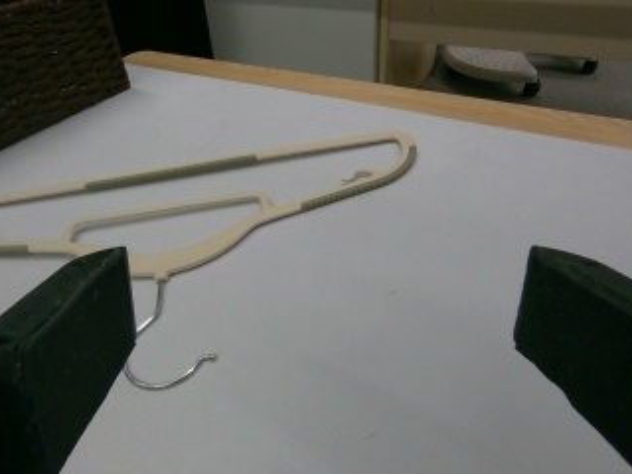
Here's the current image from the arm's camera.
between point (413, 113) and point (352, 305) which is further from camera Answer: point (413, 113)
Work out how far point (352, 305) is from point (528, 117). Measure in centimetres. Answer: 30.7
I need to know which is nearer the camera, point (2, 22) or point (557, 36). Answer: point (2, 22)
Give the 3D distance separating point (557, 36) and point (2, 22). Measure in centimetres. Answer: 132.9
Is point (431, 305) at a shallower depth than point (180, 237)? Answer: yep
